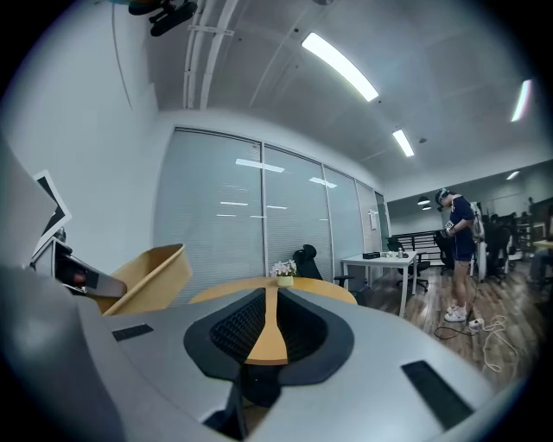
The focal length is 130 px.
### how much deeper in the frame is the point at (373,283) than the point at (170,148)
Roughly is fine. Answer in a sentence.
Relative to the point at (170,148), the point at (373,283) is further back by 150 cm.

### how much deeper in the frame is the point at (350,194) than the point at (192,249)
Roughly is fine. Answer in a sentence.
Relative to the point at (192,249), the point at (350,194) is further back by 136 cm.

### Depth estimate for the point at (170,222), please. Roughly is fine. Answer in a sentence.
As far as I can tell, the point at (170,222) is 100 cm from the camera.

